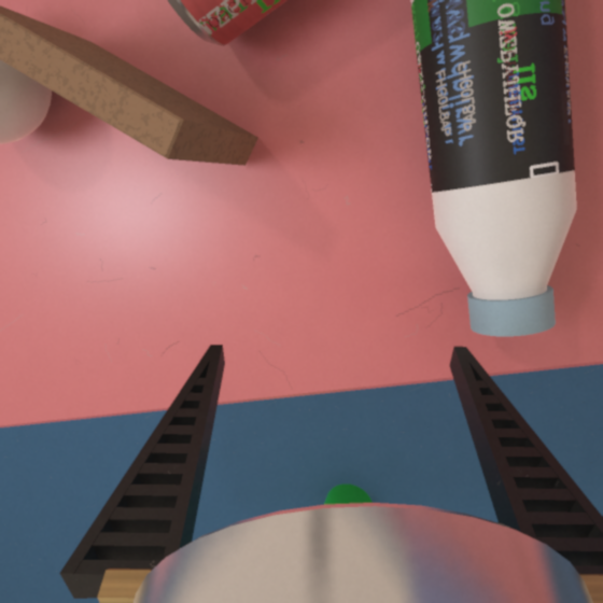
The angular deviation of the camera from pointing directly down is 20 degrees.
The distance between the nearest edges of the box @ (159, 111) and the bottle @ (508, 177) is 3 inches.
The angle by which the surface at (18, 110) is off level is 78 degrees.
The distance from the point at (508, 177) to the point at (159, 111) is 4 inches.
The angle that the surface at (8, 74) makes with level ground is 65 degrees.
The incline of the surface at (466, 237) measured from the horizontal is 43 degrees.
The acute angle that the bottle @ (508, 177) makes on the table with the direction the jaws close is 80 degrees.
